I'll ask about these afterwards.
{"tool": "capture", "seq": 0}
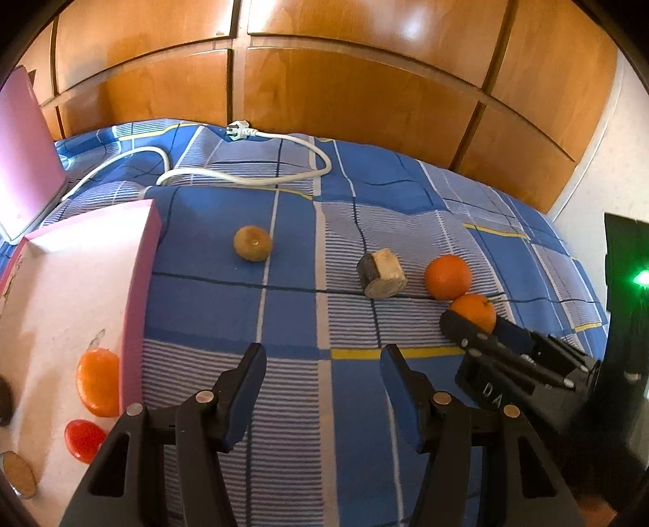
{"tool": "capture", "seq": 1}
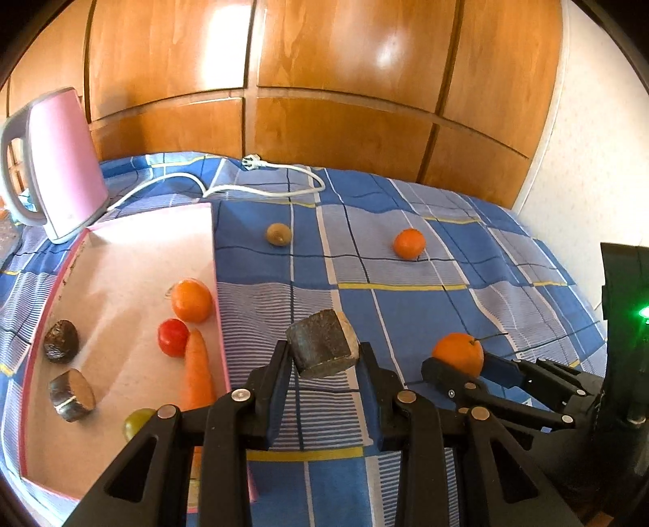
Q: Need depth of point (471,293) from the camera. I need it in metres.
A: 0.26
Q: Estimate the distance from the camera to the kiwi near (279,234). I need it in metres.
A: 0.27
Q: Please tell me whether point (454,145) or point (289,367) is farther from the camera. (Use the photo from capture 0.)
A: point (454,145)
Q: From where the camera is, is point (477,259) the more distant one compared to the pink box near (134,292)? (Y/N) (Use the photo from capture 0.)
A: Y.
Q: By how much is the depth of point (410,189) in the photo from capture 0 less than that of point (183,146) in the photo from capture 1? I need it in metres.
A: 0.12
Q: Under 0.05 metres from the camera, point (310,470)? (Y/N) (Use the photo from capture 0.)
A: N.
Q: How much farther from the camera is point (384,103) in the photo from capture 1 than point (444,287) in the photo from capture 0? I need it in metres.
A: 0.21
